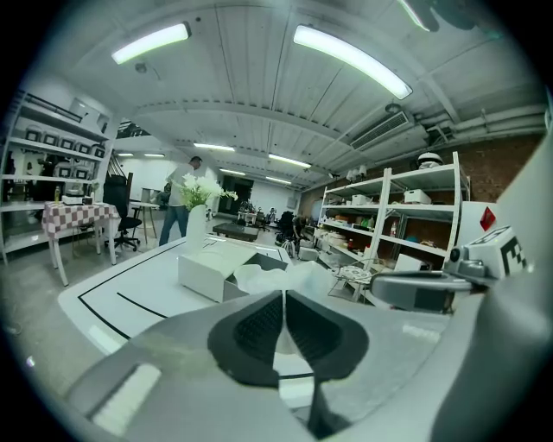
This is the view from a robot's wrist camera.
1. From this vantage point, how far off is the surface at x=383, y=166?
206.1 cm.
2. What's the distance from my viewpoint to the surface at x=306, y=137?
253.0 cm.
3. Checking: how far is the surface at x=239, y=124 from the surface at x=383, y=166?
319.0 cm.
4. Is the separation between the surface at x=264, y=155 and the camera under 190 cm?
No.
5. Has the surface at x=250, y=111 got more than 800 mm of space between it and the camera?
Yes.
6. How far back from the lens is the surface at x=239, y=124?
248.9 cm.
